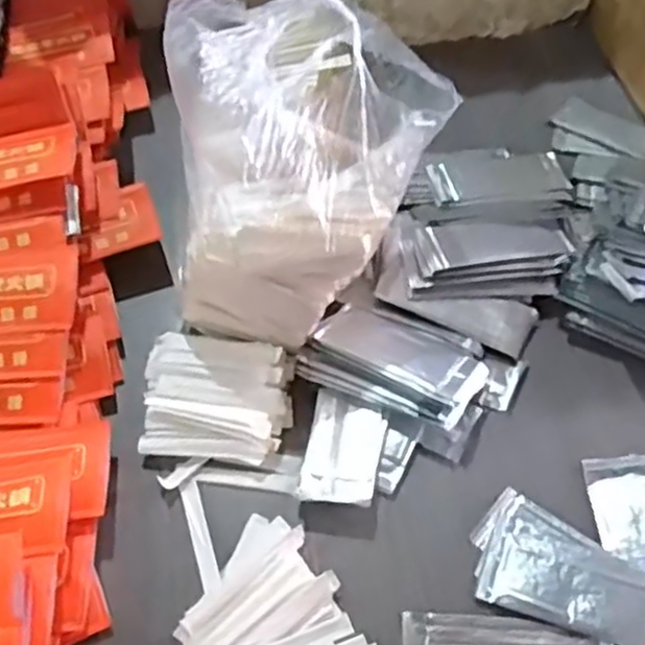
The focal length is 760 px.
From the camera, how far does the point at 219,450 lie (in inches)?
20.93

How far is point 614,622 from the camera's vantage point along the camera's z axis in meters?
0.447

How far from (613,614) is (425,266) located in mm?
279

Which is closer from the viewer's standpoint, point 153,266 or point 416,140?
point 416,140

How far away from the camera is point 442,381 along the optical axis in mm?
536

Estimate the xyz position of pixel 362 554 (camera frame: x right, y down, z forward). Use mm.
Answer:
(26, 154, 493)

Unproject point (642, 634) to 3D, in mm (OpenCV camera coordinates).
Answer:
(189, 184, 440)

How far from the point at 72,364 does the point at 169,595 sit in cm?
19.1

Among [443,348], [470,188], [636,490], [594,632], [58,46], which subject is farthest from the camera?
[58,46]

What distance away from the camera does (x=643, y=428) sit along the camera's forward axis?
1.787 ft

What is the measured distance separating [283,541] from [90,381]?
0.196 metres

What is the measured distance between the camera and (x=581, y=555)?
47.7 cm

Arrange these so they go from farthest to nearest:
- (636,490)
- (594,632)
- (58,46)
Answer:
(58,46) > (636,490) > (594,632)

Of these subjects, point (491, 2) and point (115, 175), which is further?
point (491, 2)

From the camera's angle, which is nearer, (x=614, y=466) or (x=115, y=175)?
(x=614, y=466)

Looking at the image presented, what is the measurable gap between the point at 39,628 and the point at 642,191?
56.8 cm

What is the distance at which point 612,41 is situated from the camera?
30.58 inches

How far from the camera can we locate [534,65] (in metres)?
0.836

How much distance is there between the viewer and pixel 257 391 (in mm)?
546

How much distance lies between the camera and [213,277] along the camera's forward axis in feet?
1.746

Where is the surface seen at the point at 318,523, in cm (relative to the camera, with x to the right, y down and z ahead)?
(-0.3, 13.7, 50.8)

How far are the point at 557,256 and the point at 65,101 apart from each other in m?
0.440

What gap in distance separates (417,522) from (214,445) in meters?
0.152
